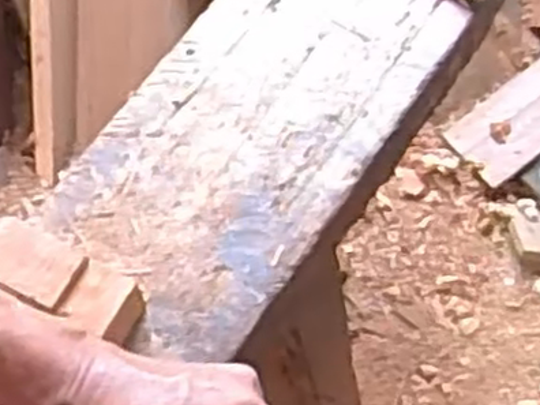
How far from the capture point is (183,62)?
30.20 inches

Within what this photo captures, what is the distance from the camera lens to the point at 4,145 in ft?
4.04

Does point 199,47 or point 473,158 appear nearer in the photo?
point 199,47

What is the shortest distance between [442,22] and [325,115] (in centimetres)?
12.9

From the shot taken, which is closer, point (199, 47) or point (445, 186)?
point (199, 47)

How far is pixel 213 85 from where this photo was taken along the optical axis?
75.4cm

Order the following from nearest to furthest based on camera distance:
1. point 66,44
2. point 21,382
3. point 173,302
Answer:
point 21,382 → point 173,302 → point 66,44

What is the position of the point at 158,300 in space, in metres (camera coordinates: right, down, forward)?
(-0.077, 0.068, 0.674)

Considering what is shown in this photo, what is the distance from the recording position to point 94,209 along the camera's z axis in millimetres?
710

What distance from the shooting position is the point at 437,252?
4.102ft

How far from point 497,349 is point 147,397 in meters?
0.86

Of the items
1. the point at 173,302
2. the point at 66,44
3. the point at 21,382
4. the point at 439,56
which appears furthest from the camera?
the point at 66,44

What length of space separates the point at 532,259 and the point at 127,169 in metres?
0.69

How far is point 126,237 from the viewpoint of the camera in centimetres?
69.6

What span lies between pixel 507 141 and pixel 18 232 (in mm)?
805

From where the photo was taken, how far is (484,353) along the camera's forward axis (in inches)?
47.70

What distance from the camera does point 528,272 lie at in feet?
4.04

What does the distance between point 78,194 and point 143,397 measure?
1.016 feet

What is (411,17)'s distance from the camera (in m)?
0.77

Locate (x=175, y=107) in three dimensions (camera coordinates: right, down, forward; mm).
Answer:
(-73, -74, 748)

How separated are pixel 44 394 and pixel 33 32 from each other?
2.584 feet

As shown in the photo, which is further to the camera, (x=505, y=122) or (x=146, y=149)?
(x=505, y=122)

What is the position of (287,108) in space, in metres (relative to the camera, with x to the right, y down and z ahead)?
(0.013, -0.073, 0.742)
